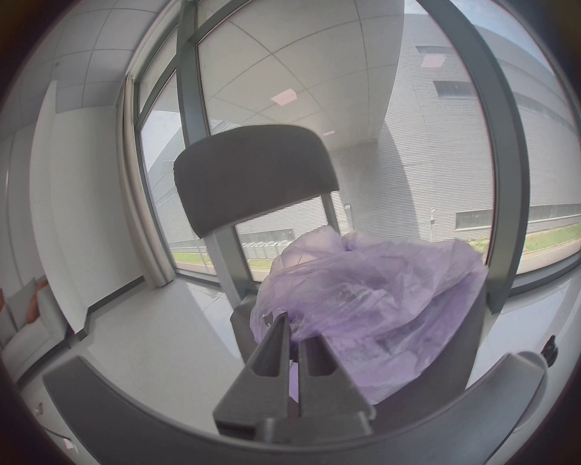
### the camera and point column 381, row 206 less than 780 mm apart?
yep

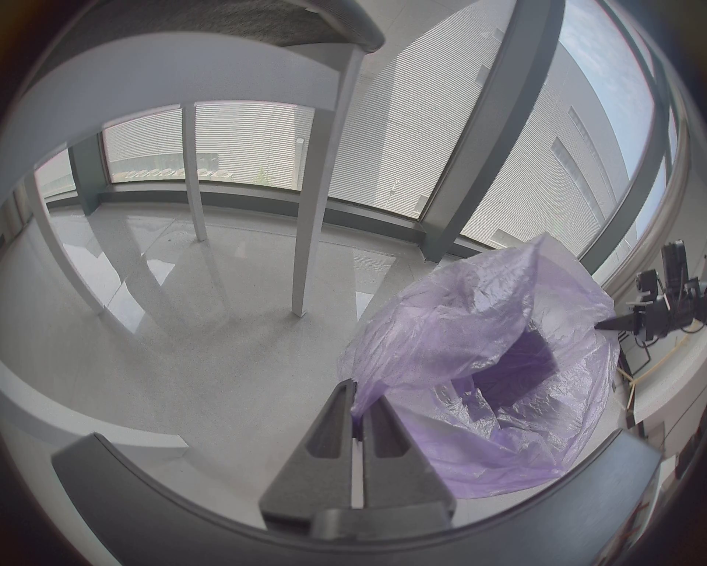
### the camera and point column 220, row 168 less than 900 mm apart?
yep

